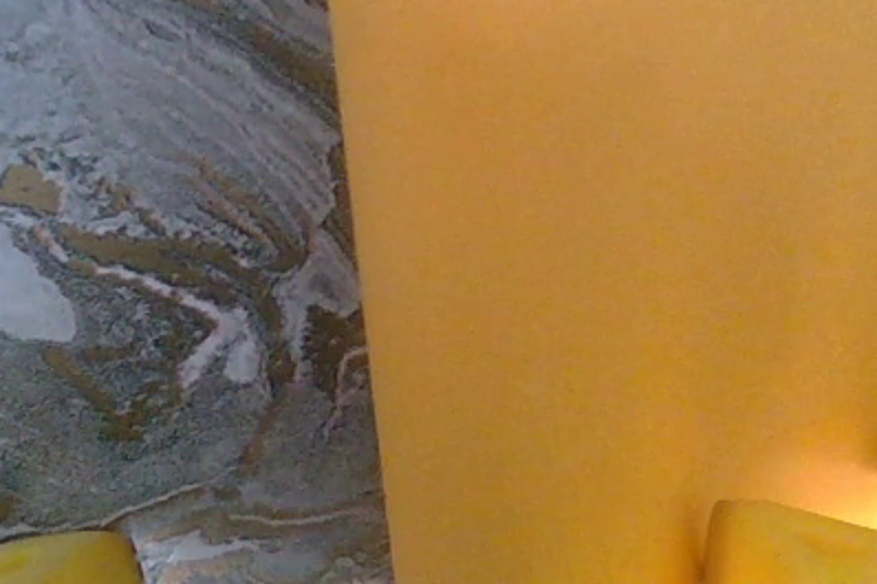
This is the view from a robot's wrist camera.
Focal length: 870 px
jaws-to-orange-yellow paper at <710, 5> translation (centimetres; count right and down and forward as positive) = [3, -6, 2]
